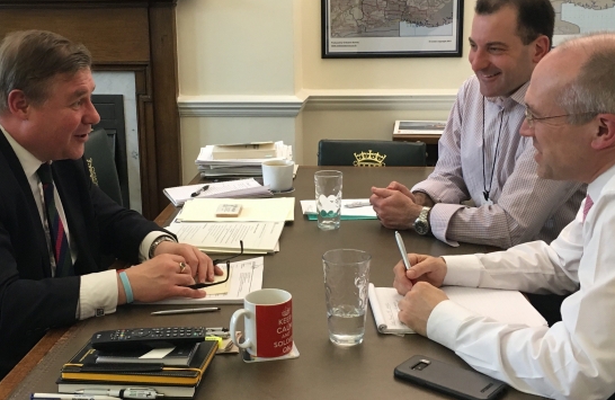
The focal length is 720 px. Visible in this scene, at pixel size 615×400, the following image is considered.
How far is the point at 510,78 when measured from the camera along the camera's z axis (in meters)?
2.06

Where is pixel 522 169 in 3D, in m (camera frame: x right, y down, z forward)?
(0.55, -0.08, 1.87)

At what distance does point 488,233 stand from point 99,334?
1031 millimetres

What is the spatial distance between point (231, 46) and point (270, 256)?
6.62ft

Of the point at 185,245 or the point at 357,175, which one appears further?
the point at 357,175

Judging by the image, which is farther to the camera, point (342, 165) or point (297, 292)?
point (342, 165)

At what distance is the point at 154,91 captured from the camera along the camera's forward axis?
3.52 m

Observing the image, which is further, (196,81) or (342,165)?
(196,81)

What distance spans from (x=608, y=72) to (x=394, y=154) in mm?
1709

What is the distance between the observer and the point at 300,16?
12.2 feet

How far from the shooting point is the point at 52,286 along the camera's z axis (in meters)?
1.34

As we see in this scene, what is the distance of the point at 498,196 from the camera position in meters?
2.10

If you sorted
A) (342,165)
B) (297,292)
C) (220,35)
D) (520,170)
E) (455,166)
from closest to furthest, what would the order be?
1. (297,292)
2. (520,170)
3. (455,166)
4. (342,165)
5. (220,35)

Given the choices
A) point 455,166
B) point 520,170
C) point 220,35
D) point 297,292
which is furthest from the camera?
point 220,35

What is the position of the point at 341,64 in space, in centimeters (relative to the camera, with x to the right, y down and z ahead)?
(18, -72, 382)

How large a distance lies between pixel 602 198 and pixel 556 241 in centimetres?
44

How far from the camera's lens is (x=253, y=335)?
1166 mm

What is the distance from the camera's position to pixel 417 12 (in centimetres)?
373

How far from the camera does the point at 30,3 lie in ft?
11.2

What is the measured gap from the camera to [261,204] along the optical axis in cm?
214

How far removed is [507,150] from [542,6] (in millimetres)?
418

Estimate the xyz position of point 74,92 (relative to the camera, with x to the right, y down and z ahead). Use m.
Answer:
(-0.52, -0.24, 1.58)

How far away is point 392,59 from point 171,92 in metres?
1.18
